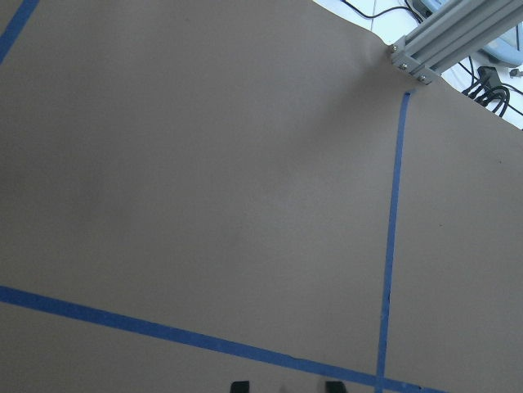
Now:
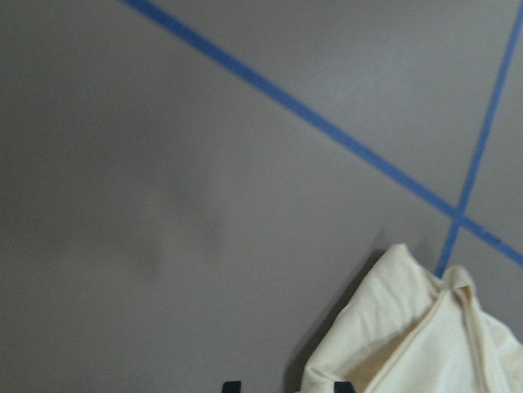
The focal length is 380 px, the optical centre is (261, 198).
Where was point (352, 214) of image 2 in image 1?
out of view
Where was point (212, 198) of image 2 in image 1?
out of view
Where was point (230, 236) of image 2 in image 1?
out of view
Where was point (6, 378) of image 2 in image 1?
out of view
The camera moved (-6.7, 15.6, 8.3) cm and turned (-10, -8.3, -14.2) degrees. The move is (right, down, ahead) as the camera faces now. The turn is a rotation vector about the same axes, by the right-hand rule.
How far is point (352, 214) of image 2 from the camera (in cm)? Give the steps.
Match in image 1: out of view, so can't triangulate
Depth by eye ≈ 26.4 cm
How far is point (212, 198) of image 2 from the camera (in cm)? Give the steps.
Match in image 1: out of view, so can't triangulate
Depth by eye ≈ 22.6 cm
